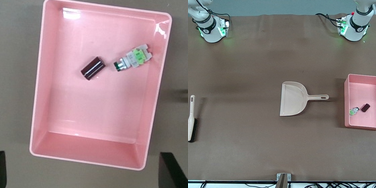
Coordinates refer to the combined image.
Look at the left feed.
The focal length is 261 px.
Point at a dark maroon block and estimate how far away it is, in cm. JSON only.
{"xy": [93, 68], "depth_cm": 57.8}
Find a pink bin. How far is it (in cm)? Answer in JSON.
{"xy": [37, 80], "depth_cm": 51.0}
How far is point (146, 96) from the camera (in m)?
0.59
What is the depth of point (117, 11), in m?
0.53
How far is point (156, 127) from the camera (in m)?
0.63
